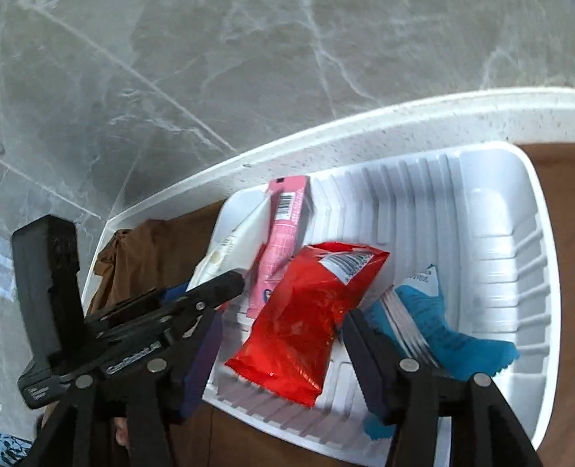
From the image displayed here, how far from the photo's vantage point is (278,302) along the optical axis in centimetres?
15.0

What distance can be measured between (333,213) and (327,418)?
160mm

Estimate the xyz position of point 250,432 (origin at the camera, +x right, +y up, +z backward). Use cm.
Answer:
(-2.9, -16.3, -17.0)

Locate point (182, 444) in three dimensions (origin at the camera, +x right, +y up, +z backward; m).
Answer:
(-0.112, -0.225, -0.198)

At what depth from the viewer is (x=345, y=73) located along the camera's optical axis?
14.0cm

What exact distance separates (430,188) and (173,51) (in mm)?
206

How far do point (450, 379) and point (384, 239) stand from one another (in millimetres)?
126

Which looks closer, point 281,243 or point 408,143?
point 408,143

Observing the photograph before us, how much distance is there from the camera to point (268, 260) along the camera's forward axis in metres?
0.207

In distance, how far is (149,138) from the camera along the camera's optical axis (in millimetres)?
229

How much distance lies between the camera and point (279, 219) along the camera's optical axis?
0.213m

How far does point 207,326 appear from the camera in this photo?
0.327 feet

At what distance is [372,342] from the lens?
3.40 inches

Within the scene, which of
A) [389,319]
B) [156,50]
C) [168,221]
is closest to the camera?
[389,319]

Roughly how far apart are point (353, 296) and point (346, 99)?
0.129 meters

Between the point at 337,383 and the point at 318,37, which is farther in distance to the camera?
the point at 337,383

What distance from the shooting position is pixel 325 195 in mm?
220

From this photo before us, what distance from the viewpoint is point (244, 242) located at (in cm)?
20.3

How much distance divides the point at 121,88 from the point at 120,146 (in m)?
0.098

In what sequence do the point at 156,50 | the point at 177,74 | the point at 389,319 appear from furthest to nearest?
the point at 177,74
the point at 156,50
the point at 389,319

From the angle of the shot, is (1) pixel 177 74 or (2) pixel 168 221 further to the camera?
(2) pixel 168 221

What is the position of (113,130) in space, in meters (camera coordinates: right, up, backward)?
(-0.182, 0.111, -0.219)

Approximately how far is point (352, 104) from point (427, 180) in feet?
0.248
